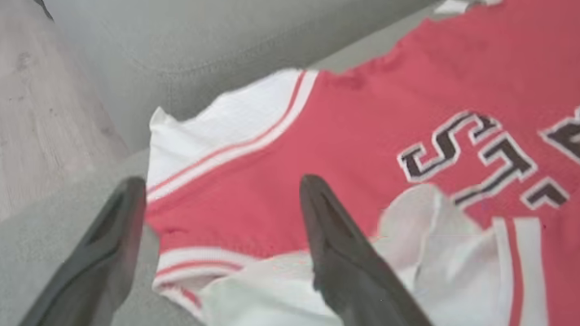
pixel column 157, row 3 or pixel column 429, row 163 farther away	Pixel column 157, row 3.
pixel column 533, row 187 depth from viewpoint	22.0 cm.
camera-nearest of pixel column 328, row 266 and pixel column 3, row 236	Pixel column 328, row 266.
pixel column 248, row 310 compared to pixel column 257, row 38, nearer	Pixel column 248, row 310.
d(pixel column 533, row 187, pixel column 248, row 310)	15.6 cm.
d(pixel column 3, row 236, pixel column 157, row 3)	37.4 cm.
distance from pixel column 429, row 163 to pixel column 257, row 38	28.8 cm.
